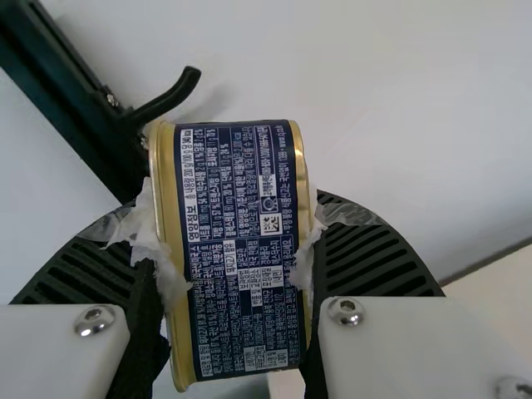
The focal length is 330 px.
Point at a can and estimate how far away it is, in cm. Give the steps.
Location: (229, 182)
Edges: (223, 123), (250, 373)
Apparent size = sqrt((250 - 223)^2 + (373 - 123)^2) = 251 px
Real size: about 8.2 cm
Depth = focal length * real size / apparent size = 330 * 8.2 / 251 = 10.8 cm
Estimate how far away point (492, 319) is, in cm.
36.3
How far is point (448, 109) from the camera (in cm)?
36.0
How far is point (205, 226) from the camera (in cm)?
9.9
